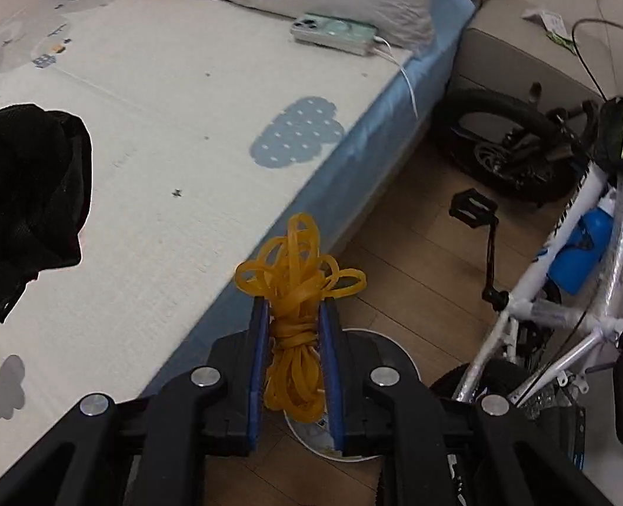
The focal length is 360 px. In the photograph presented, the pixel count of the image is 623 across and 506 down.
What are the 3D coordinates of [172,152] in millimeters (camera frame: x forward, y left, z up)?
(472, 197, 141)

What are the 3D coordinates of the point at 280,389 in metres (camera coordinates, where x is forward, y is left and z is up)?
(0.117, 0.010, -0.047)

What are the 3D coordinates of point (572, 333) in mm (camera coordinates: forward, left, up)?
(403, -365, -122)

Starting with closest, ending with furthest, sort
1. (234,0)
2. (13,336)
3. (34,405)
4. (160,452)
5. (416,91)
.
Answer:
(160,452) → (34,405) → (13,336) → (416,91) → (234,0)

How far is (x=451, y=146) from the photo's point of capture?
95.2 centimetres

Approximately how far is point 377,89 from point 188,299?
16.39 inches

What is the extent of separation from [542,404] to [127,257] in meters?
0.583

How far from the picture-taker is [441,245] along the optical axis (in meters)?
0.945

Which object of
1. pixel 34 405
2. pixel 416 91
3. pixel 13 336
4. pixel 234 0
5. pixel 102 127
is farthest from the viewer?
pixel 234 0

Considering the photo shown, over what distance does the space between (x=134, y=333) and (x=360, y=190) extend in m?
0.422

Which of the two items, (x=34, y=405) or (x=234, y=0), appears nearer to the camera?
(x=34, y=405)

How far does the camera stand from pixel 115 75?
1.879ft

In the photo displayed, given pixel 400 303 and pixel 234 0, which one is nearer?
pixel 234 0

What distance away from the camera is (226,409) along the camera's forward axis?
7.0 cm

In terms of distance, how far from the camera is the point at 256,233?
41.0 centimetres

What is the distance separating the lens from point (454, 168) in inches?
41.40

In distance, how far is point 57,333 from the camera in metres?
0.355

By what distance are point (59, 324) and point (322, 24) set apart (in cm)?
64.3

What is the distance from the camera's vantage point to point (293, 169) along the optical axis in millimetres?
449

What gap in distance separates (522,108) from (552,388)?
55.5cm

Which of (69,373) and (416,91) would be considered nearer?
(69,373)

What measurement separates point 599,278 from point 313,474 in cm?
68.0

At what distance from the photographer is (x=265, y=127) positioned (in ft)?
1.596
